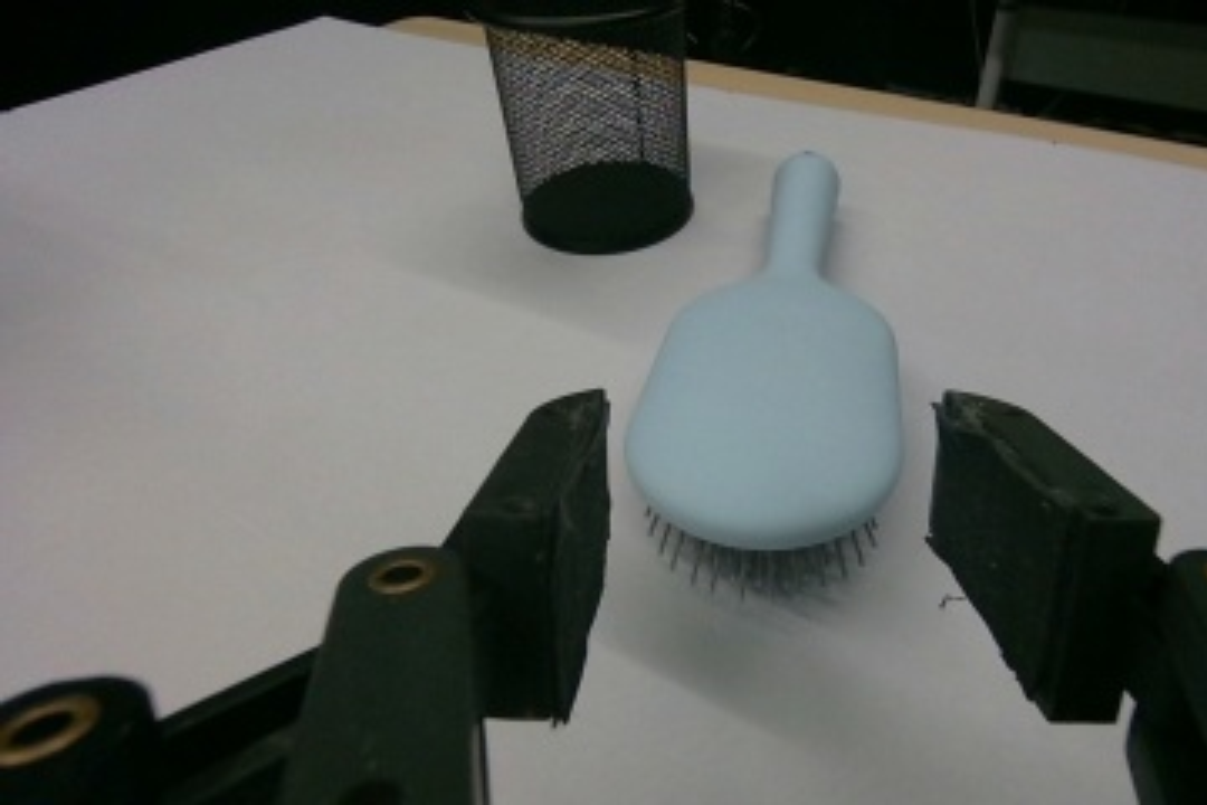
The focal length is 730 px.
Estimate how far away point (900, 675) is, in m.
0.179
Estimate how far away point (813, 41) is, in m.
1.827
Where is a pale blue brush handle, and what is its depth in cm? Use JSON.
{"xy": [806, 176], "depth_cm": 31.1}
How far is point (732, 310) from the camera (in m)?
0.226
